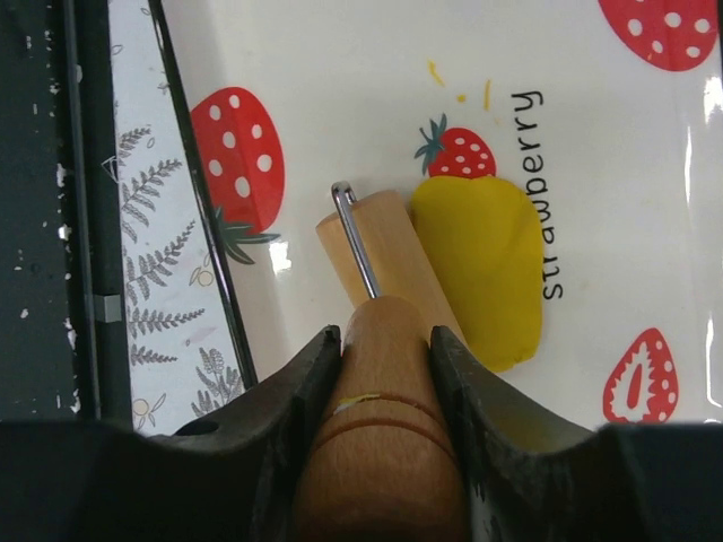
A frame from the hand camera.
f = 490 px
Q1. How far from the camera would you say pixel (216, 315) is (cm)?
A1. roughly 24.6 centimetres

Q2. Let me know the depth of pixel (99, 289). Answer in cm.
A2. roughly 24.1 centimetres

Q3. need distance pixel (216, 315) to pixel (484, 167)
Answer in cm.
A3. roughly 15.3 centimetres

